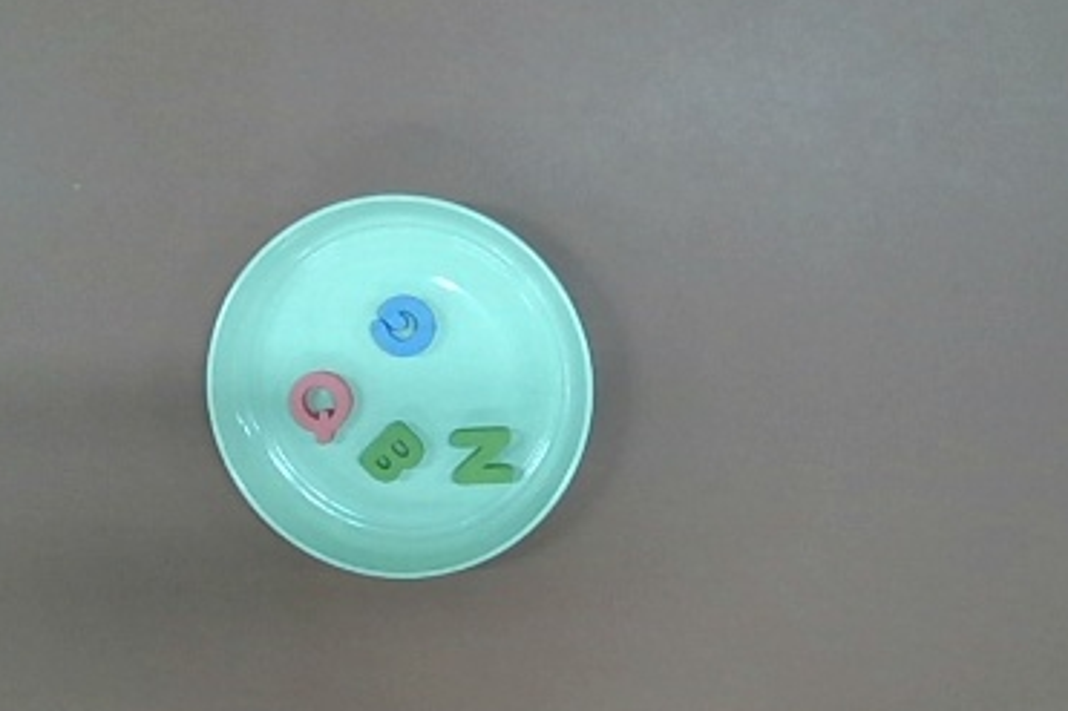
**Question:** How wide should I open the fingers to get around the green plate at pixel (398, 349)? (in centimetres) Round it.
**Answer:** 20 centimetres

